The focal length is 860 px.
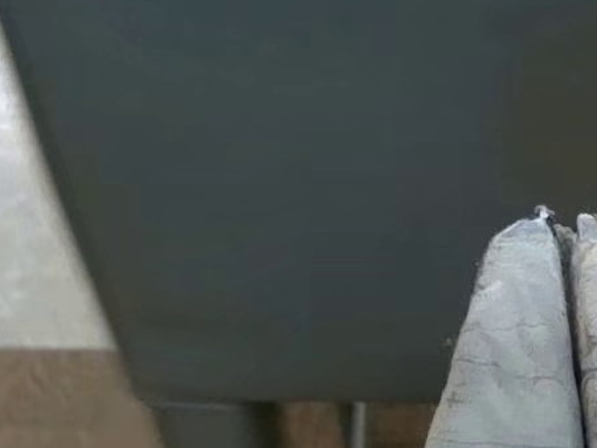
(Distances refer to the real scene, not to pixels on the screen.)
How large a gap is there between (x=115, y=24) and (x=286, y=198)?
0.237 feet

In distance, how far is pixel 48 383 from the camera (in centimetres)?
115.7

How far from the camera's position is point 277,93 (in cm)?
26.9

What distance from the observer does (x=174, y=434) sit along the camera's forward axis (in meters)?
0.377

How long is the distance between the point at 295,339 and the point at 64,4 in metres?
0.138

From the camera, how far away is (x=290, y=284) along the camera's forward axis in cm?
31.2

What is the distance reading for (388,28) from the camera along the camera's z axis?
0.249 metres

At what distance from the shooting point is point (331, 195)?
28.7 centimetres

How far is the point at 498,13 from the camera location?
0.239 m

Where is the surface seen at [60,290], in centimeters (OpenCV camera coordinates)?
(-32.7, 9.8, 130.4)

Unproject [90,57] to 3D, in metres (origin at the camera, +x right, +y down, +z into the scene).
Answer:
(-0.059, -0.048, 0.275)

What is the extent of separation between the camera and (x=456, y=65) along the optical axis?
251 mm

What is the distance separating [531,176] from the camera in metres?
0.267

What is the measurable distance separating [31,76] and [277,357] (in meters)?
0.130

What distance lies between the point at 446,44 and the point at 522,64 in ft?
0.075

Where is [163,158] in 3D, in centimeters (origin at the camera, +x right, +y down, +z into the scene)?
(-4.1, -2.0, 29.1)
